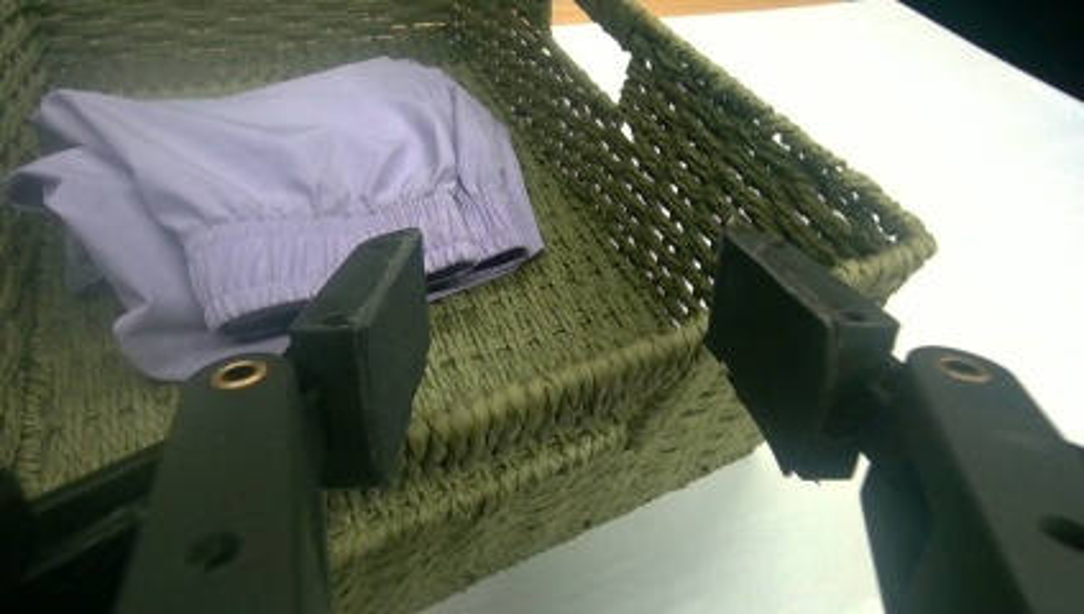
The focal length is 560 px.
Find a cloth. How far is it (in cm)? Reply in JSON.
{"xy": [221, 198], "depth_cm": 20.4}
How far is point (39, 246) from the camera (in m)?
0.23
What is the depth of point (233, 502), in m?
0.05
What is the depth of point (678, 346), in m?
0.11
